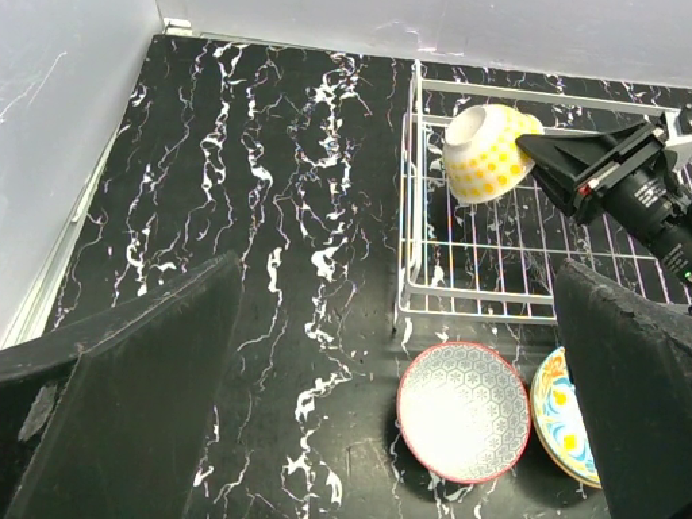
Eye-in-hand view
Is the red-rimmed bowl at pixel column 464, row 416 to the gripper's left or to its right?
Right
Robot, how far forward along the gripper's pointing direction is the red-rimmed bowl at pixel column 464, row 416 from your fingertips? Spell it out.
Three inches
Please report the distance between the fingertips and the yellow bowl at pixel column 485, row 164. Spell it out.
Fifteen inches
